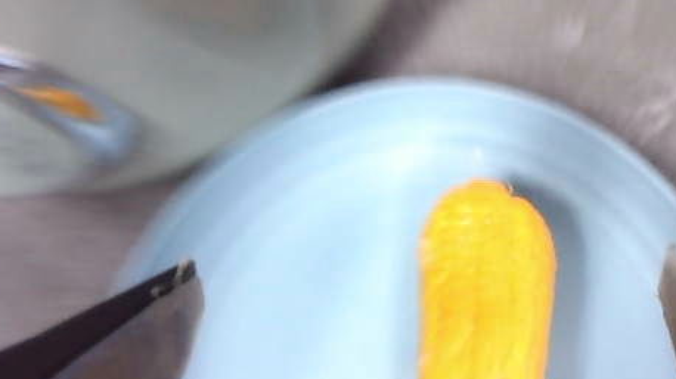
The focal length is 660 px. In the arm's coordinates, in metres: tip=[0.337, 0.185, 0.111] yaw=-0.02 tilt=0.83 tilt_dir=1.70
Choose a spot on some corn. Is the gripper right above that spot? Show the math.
Corn: pixel (484, 314)
Where the gripper would land: (468, 333)
Gap right in the image ≈ 0.005 m
Gap up in the image ≈ 0.004 m
Image right, in the arm's axes = (cos(yaw), sin(yaw)) = (cos(-0.02), sin(-0.02)) = (1.000, -0.020)
Image up, in the arm's axes = (-sin(yaw), cos(yaw)) = (0.020, 1.000)
Move = gap right · image right + gap up · image up = 0.005 · (1.000, -0.020) + 0.004 · (0.020, 1.000) = (0.005, 0.004) m
New position = tip + move = (0.337, 0.185) + (0.005, 0.004) = (0.342, 0.189) m
Length of the move = √(0.005² + 0.004²) = 0.006 m
Lined up (within 0.02 m)? 0.006 < 0.02, so yes
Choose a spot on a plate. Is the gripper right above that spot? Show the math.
Plate: pixel (292, 288)
Where the gripper would land: (468, 333)
Gap right in the image ≈ -0.066 m
Gap up in the image ≈ 0.023 m
Image right, in the arm's axes = (cos(yaw), sin(yaw)) = (cos(-0.02), sin(-0.02)) = (1.000, -0.020)
Image up, in the arm's axes = (-sin(yaw), cos(yaw)) = (0.020, 1.000)
Move = gap right · image right + gap up · image up = -0.066 · (1.000, -0.020) + 0.023 · (0.020, 1.000) = (-0.066, 0.024) m
New position = tip + move = (0.337, 0.185) + (-0.066, 0.024) = (0.271, 0.209) m
Length of the move = √((-0.066)² + 0.024²) = 0.070 m
Lined up (within 0.02 m)? 0.070 ≥ 0.02, so no
